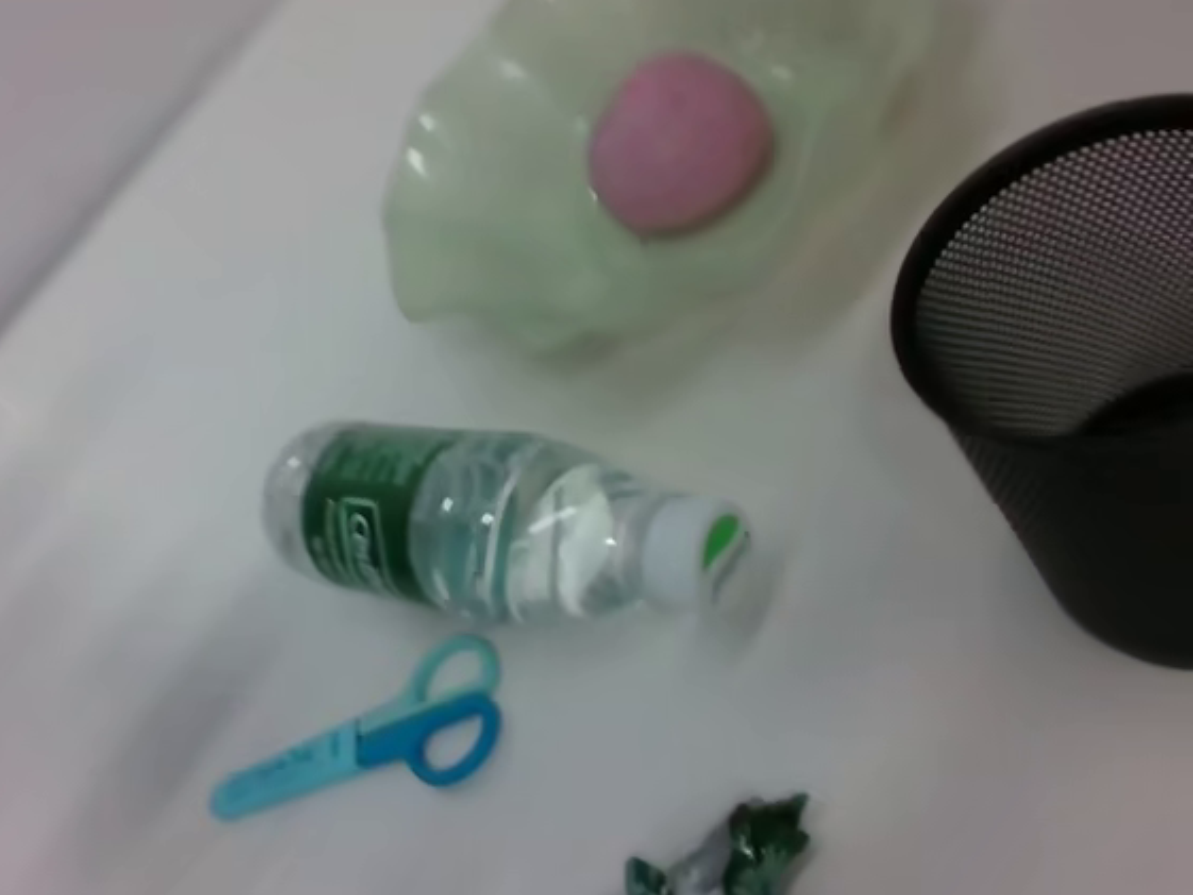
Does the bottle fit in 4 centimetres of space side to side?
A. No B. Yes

A.

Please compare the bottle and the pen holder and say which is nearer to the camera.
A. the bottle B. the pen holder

B.

